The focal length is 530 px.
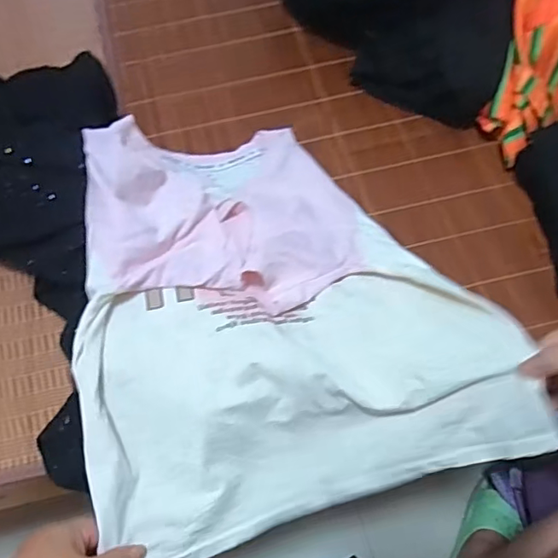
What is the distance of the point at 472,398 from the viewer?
0.448 metres

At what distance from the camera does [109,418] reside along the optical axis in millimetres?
436

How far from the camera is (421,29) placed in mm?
687

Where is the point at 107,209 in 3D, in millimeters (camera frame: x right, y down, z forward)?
(-158, -60, 512)

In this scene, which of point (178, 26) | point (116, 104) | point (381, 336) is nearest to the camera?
point (381, 336)

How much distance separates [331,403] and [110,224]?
0.261m

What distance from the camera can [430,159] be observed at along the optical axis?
658mm

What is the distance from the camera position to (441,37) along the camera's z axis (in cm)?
67.3

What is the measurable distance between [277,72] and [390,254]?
34.3 centimetres

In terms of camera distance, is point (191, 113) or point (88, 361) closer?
point (88, 361)

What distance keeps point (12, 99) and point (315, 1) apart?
40.6cm

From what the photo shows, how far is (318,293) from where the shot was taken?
0.526 meters

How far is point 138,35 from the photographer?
0.831m

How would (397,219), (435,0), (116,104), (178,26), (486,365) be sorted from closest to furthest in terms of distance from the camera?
(486,365), (397,219), (435,0), (116,104), (178,26)

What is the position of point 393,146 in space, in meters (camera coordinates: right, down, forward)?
(0.137, -0.151, 0.672)

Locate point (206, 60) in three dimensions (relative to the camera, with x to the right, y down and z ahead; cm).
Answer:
(-9.9, -28.8, 78.7)

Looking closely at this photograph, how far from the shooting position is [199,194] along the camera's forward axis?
57.0 centimetres

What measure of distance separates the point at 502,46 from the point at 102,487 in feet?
2.003

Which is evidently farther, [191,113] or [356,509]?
[356,509]

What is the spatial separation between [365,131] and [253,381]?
0.370 meters

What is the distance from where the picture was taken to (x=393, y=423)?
0.476 metres

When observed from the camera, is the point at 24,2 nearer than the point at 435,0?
No

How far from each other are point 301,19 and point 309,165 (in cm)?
28.9
